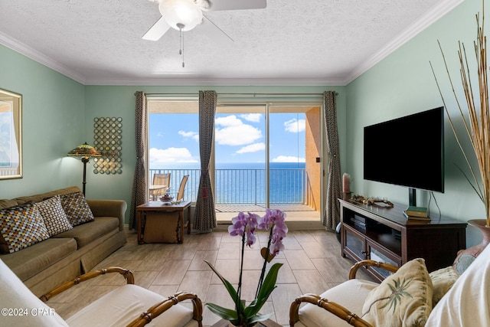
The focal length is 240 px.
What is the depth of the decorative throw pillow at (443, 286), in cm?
108.0
